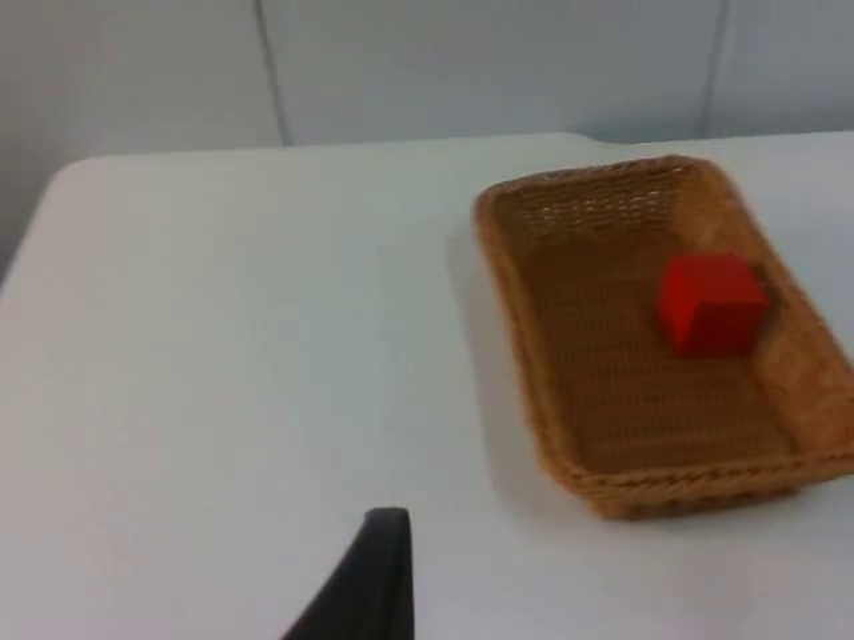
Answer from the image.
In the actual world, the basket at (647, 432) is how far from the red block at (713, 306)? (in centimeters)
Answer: Roughly 9.2 cm.
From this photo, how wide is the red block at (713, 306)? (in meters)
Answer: 0.076 m, roughly.
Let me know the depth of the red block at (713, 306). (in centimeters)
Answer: Depth: 52.6 cm.
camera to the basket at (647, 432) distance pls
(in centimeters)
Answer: The depth is 51.8 cm.
